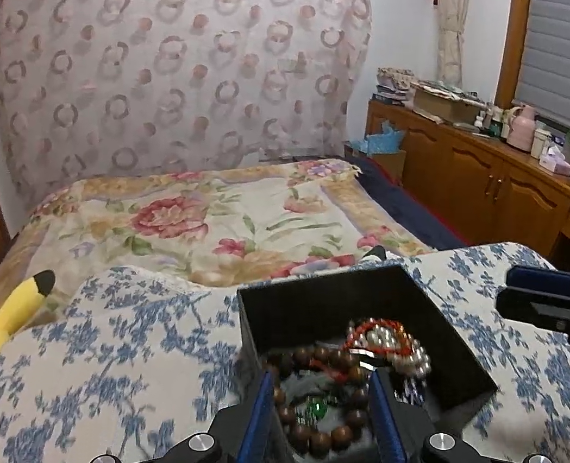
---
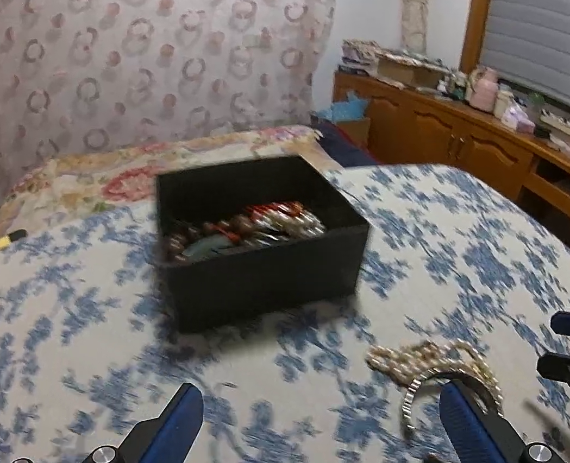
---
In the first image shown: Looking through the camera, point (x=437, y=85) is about 1.6 metres away.
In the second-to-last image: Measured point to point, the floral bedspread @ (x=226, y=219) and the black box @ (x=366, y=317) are 0.8 metres apart.
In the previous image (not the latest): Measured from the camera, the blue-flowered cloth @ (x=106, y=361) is 0.2 metres away.
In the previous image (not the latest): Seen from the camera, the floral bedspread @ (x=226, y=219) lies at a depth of 1.0 metres.
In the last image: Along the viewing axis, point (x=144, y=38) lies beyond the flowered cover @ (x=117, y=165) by 0.4 metres.
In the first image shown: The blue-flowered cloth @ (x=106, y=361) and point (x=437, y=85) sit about 2.0 metres from each other.
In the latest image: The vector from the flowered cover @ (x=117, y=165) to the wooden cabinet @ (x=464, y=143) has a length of 1.5 metres.
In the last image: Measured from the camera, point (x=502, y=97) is 1.3 metres away.
